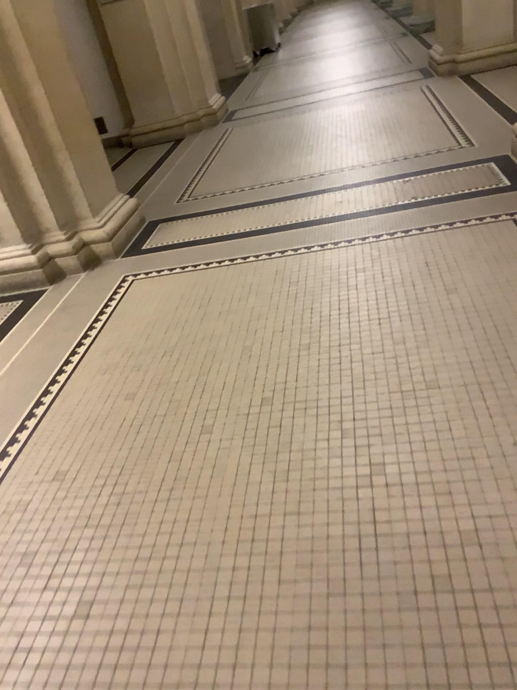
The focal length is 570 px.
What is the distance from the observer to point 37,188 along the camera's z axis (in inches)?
144

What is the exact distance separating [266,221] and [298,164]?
1.28m

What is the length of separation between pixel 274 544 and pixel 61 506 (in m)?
0.79

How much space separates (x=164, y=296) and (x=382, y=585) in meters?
2.16

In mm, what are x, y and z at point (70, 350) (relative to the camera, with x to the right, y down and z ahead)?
(-964, 66, 2916)

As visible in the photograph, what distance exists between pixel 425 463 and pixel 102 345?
1.77m

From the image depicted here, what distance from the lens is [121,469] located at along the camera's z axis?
2035 mm

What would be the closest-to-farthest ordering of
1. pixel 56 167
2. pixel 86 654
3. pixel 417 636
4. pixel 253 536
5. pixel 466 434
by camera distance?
pixel 417 636 → pixel 86 654 → pixel 253 536 → pixel 466 434 → pixel 56 167

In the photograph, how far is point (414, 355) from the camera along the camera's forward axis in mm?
2223

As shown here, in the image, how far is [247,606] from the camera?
4.81ft

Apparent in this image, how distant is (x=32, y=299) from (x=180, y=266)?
1.01 m

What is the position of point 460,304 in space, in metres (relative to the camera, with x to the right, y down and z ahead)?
(0.88, -0.14, 2.45)

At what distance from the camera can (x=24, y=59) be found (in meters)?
3.35

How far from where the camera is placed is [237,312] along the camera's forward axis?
287 cm

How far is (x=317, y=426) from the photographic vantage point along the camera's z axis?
6.56ft

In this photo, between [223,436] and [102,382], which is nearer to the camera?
[223,436]

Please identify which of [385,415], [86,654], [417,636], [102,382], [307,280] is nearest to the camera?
[417,636]

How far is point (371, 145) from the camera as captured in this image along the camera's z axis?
4918mm

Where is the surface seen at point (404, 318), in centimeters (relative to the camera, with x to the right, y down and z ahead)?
(64, -9, 247)

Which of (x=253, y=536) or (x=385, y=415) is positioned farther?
(x=385, y=415)

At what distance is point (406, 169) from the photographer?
419 centimetres

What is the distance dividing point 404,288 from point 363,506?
1330mm

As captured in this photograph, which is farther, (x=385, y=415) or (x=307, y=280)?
(x=307, y=280)
